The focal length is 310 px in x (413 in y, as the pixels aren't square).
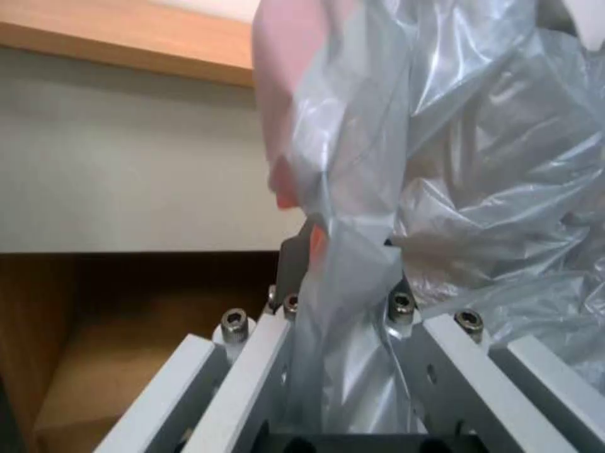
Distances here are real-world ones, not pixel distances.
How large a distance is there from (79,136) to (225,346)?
249 mm

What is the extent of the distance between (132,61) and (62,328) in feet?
1.26

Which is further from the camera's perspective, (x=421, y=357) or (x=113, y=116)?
(x=113, y=116)

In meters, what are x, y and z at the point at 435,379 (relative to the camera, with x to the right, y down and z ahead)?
(0.036, 0.031, 0.083)

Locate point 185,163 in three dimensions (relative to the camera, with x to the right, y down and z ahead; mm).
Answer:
(-111, -45, 292)

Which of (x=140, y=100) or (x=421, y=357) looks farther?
(x=140, y=100)

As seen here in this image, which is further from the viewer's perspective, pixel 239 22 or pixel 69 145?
pixel 239 22

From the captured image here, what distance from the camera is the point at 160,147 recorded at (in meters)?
0.28

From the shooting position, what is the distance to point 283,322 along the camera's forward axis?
9.0cm

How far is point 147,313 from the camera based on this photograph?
539 mm

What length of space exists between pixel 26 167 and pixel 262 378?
0.967 feet

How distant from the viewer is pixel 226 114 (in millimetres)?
285

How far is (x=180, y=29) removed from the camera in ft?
1.19

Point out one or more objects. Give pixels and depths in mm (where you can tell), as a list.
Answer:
- bag [479,177]
- desk [125,44]: 229 mm

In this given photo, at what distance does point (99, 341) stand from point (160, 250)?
26.6 centimetres

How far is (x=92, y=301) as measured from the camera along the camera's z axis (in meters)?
0.53

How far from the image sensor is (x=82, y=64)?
0.24m

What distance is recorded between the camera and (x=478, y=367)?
0.07 metres
